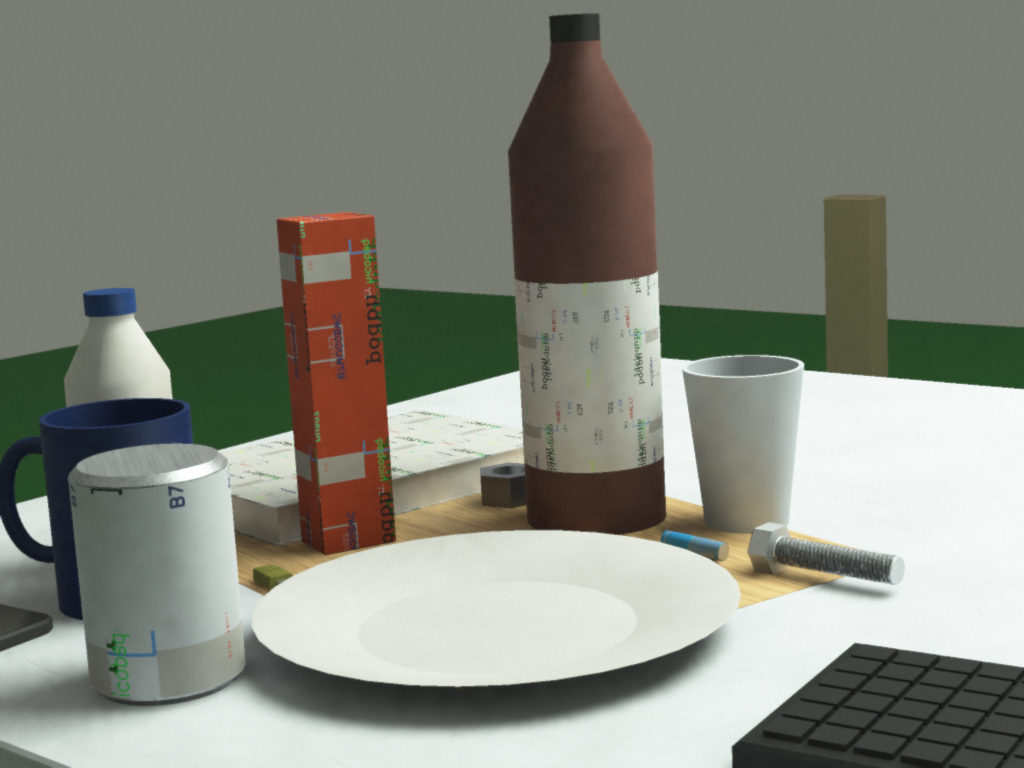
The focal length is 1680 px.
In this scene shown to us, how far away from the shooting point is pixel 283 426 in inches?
177.19

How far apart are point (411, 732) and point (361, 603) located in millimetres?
166

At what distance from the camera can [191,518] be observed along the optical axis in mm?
769

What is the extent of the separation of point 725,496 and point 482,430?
26.1cm

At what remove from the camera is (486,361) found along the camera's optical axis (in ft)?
17.488

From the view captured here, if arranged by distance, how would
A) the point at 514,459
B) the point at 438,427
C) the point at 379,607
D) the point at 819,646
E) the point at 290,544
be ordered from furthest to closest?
the point at 438,427 > the point at 514,459 > the point at 290,544 > the point at 379,607 > the point at 819,646

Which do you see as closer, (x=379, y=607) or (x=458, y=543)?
(x=379, y=607)

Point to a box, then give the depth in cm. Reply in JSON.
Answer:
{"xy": [337, 380], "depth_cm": 99.6}

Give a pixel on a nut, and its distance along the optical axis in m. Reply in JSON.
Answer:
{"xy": [503, 485], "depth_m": 1.093}

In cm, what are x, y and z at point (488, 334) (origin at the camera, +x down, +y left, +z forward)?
(-17.3, 8.2, 586.8)

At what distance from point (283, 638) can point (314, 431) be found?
203 millimetres

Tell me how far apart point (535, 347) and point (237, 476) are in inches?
9.35

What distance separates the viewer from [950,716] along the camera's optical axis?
2.217ft

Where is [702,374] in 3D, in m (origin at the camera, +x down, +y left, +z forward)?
(-0.006, -0.113, 0.994)

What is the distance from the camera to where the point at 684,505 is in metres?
1.078

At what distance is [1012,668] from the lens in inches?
28.49

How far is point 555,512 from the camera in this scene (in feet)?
3.359

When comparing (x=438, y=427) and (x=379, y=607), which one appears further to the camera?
(x=438, y=427)

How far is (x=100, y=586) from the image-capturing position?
77.2cm
